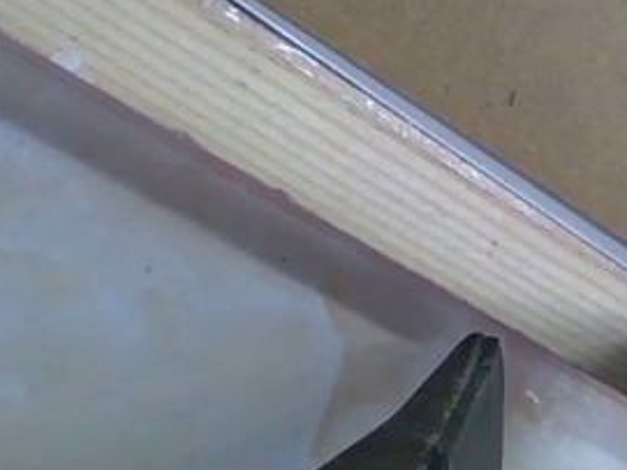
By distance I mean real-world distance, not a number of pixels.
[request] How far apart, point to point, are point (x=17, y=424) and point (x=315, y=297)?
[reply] Approximately 43 mm
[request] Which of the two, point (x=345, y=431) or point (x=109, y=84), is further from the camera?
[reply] Point (x=345, y=431)
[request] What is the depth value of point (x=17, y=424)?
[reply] Approximately 148 mm
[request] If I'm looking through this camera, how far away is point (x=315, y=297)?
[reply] Approximately 154 mm
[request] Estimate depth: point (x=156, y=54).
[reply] Approximately 131 mm
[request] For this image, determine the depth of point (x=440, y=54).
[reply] Approximately 147 mm
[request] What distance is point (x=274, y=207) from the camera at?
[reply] Approximately 152 mm
